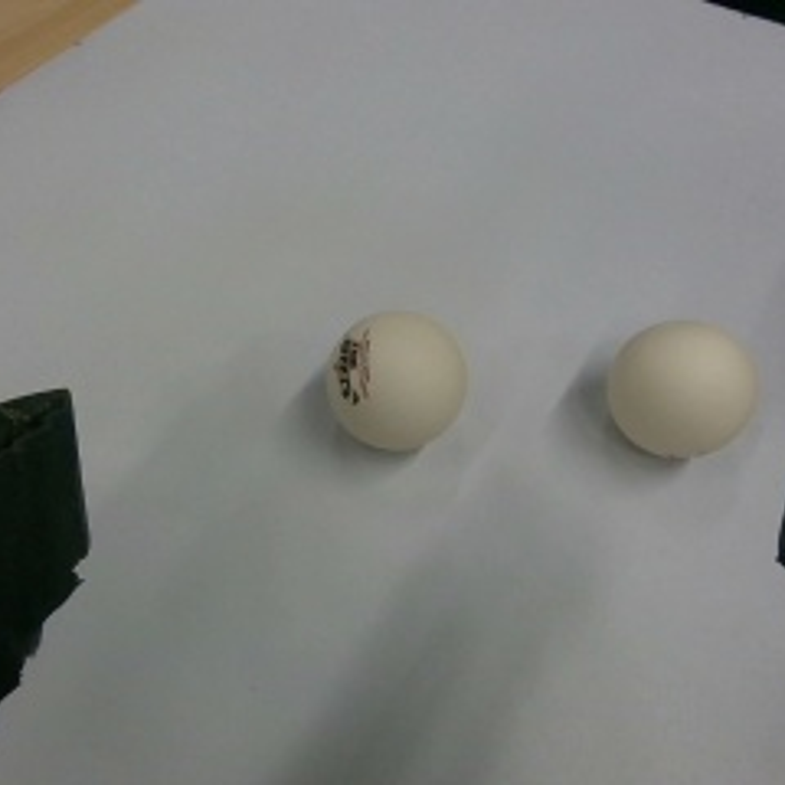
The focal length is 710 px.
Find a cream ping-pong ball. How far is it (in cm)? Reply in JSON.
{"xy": [397, 367], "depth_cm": 18.8}
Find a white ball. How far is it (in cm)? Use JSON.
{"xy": [681, 377], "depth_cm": 18.9}
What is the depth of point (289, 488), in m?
0.208
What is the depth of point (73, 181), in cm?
27.6
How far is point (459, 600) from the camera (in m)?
0.191
